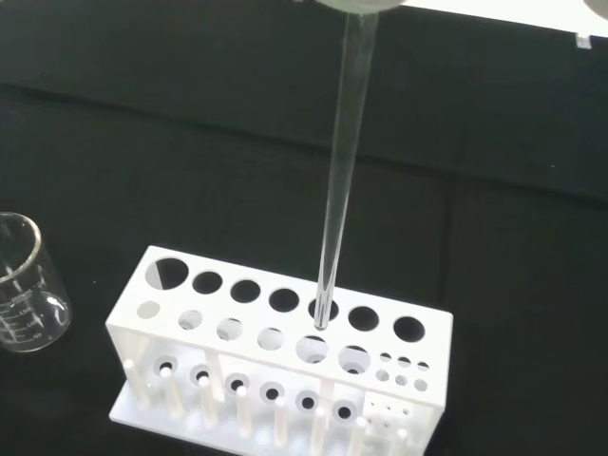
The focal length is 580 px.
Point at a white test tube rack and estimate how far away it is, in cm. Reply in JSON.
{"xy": [286, 361], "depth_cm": 38.1}
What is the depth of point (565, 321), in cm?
52.0
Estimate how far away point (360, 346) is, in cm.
39.3
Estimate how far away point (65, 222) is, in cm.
57.2
